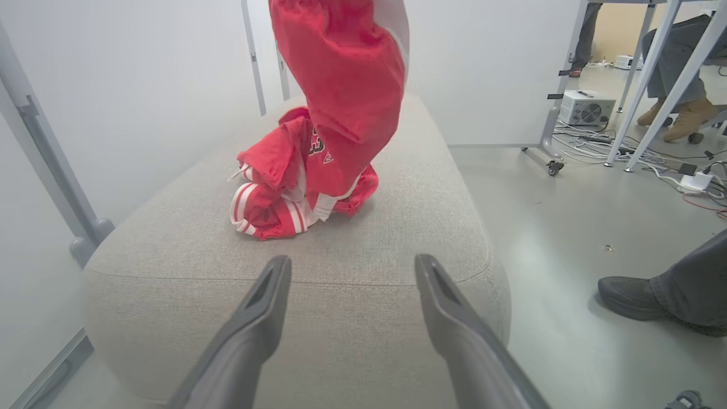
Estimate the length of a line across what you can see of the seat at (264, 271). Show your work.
Physical size ≈ 49.7 cm
Opposite edges: (82, 291), (492, 248)
Size in the image = √((492 − 82)² + (291 − 248)²) = 412 px
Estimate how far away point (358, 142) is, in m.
0.260
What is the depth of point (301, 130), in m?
0.346
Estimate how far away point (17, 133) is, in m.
0.495
